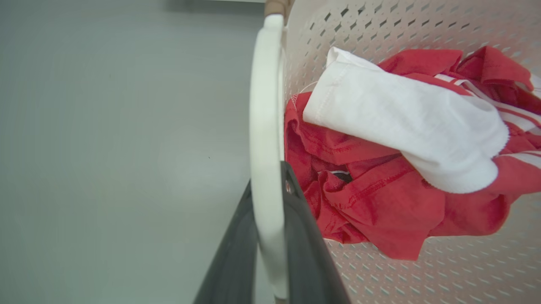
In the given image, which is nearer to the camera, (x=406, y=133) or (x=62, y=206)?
(x=406, y=133)

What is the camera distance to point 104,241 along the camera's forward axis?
0.239 meters

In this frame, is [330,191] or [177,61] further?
[177,61]

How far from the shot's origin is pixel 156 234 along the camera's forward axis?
24.5 cm

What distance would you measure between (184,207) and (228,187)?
0.191 feet

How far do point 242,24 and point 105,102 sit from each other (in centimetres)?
19.7

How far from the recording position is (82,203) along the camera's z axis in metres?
0.240

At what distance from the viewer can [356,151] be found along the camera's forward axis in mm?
166

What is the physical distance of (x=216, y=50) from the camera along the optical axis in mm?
257

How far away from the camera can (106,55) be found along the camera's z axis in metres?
0.248

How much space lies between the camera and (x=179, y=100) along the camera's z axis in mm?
253

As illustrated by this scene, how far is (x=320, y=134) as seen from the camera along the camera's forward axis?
0.175 metres

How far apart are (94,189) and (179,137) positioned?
12.0cm

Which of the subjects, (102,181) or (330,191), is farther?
(102,181)

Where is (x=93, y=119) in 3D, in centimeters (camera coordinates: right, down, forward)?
(-21.8, -5.1, 24.5)

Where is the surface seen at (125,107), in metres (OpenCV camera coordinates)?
(-0.179, -0.066, 0.248)

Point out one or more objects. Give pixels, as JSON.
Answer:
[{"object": "handle", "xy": [264, 126]}]

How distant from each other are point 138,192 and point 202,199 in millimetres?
77
